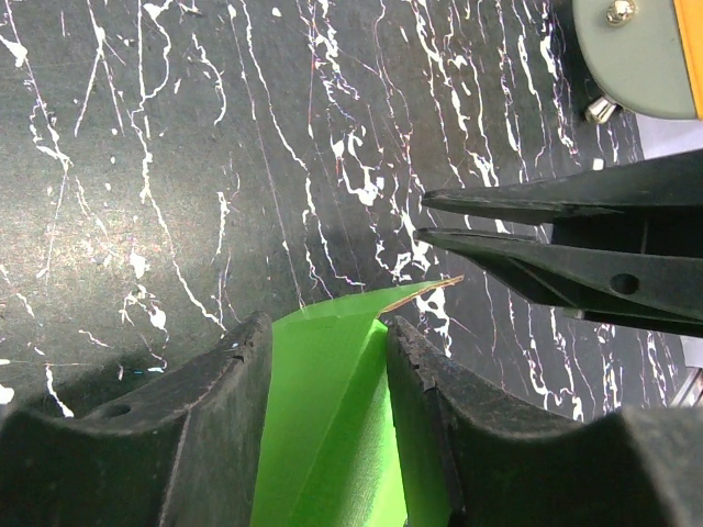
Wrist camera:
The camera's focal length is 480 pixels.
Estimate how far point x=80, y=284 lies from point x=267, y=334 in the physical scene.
Roughly 77 mm.
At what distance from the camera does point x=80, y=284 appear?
Roughly 162 mm.
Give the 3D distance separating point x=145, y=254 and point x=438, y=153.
Roughly 207 mm.
